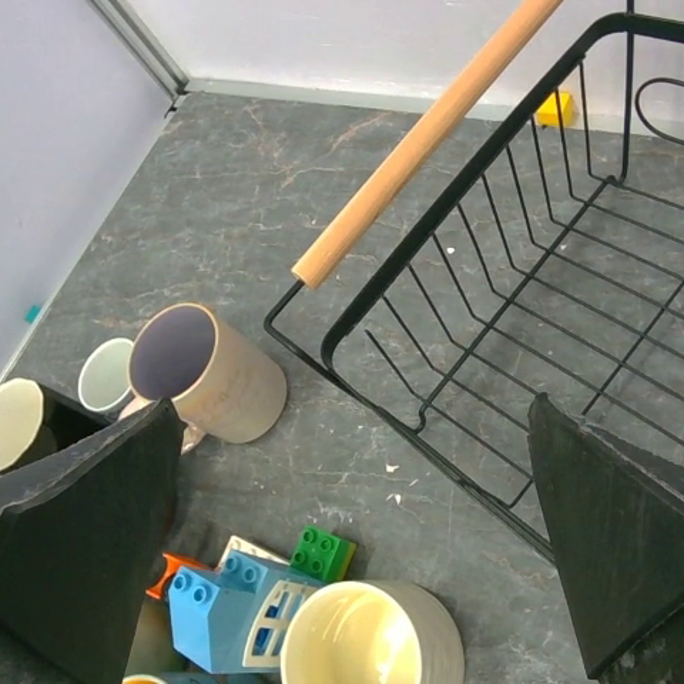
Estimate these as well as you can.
> Must the green brick located at [322, 556] travel right to line up horizontally with the gripper, which stays where it is? Return a boolean.
true
> To head to the wooden handle located at [346, 228], should the green brick located at [322, 556] move down or up in the image?
up
> Would the gripper's fingertips stop short of the green brick located at [322, 556] on a forward move of 18 centimetres? Return a boolean.
false
> Hey, if I nudge the gripper 8.9 centimetres forward, are the fingertips going to end up past the wooden handle located at [346, 228]? Return a boolean.
false
